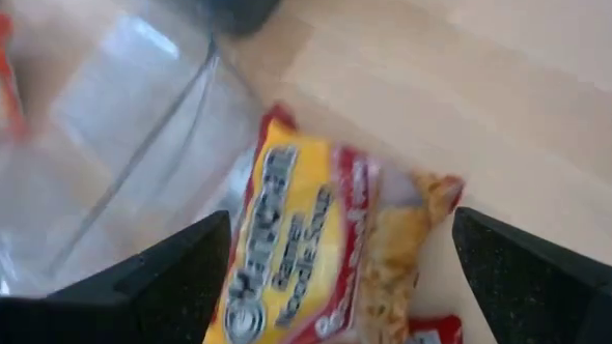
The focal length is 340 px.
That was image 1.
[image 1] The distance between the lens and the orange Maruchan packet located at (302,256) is 6.2 in.
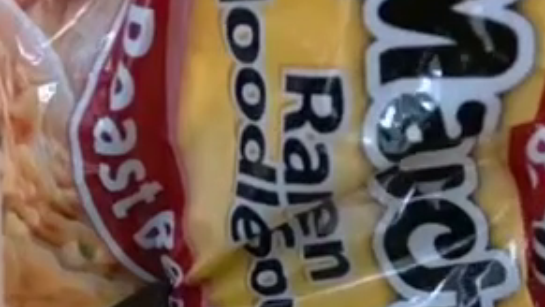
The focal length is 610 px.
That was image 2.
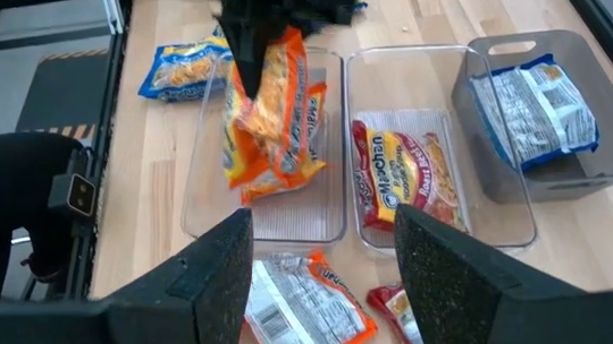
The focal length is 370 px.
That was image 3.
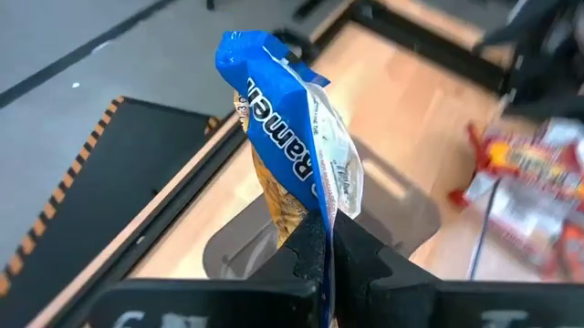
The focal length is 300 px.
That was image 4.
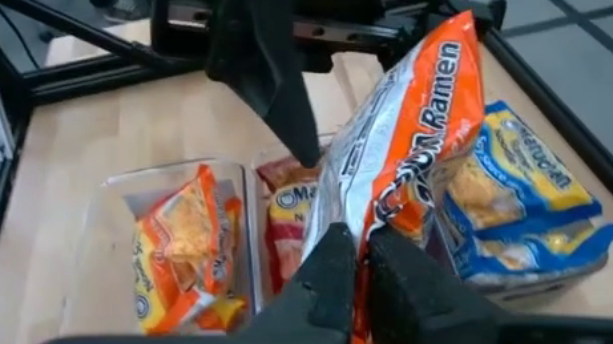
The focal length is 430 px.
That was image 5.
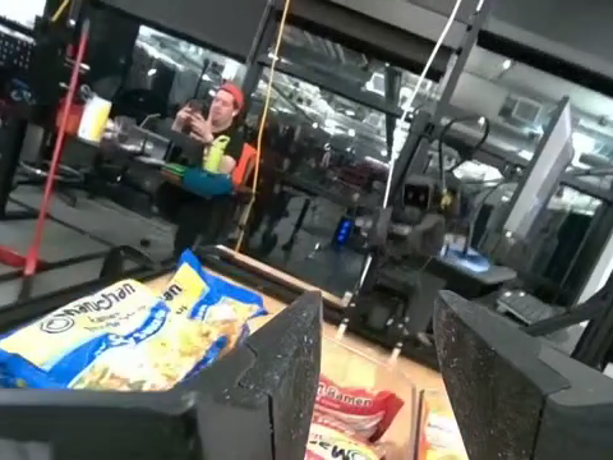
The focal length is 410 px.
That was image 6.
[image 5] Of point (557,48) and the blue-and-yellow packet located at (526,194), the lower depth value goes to the blue-and-yellow packet located at (526,194).
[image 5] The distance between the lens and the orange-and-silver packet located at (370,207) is 4.1 in.
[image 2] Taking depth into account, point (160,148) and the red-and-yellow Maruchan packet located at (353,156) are 1.1 in apart.
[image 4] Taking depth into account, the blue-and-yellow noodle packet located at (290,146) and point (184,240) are 9.7 in apart.
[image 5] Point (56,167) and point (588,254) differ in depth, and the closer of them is point (588,254).
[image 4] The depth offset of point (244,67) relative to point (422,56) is -16.6 in.
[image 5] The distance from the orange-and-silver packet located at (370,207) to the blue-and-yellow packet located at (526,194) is 12.7 in.
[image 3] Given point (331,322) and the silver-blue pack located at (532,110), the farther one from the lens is the silver-blue pack located at (532,110).
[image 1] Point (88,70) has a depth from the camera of 13.0 in.
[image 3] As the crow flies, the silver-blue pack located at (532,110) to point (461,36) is 7.3 in.
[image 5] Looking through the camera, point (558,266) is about 12.5 in away.
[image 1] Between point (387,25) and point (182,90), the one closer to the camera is point (387,25).
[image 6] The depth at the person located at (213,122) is 102.4 in.
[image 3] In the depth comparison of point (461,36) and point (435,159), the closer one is point (435,159).
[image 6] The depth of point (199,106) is 103.4 in.
